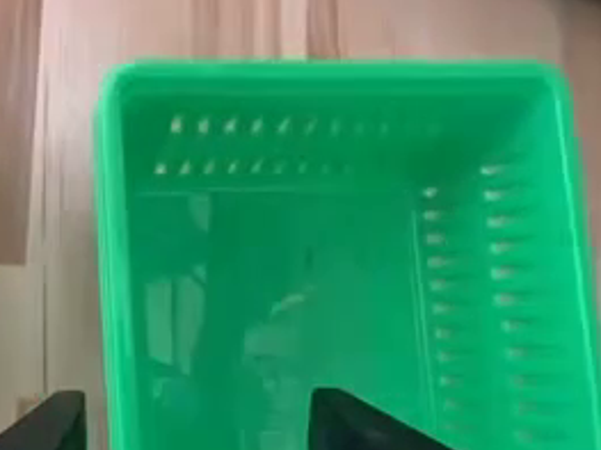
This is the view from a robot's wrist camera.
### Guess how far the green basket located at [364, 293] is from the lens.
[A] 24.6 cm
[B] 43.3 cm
A

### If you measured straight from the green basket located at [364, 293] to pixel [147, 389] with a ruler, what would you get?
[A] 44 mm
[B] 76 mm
B

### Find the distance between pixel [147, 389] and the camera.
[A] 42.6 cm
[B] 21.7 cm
B

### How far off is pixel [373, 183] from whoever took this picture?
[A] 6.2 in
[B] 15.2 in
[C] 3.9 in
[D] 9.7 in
D

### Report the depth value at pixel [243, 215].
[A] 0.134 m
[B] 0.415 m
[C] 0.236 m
C

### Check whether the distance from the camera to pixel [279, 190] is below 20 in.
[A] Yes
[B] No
A

